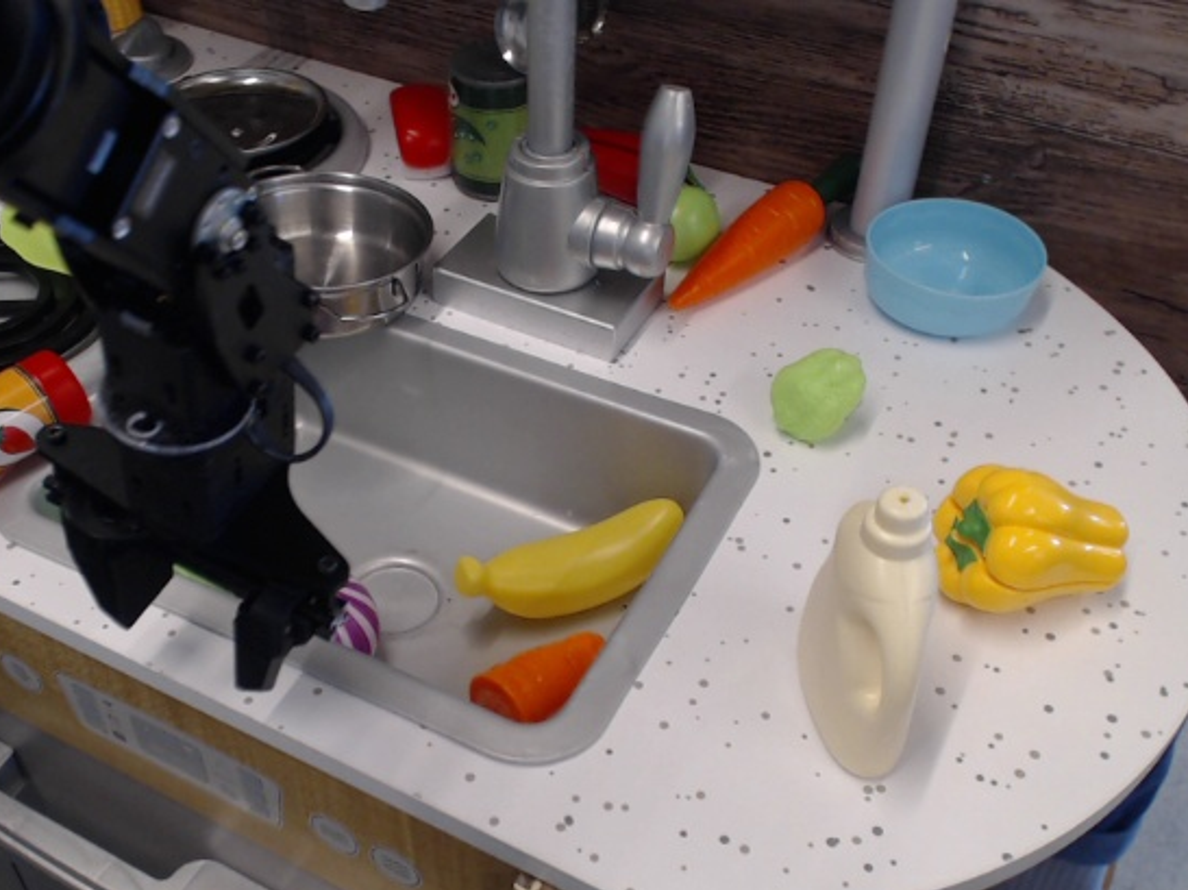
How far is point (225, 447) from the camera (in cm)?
34.1
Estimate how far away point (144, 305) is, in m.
0.315
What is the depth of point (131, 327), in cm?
31.7
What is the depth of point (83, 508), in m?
0.393
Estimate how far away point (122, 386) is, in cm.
33.7
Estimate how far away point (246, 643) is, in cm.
39.6
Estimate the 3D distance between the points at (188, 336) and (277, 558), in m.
0.082
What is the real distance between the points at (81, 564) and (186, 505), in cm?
7.3
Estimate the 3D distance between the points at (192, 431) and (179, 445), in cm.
0.5
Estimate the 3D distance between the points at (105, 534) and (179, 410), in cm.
9.0
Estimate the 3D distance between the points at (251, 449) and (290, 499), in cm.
2.3
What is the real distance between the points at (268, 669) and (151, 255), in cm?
13.6
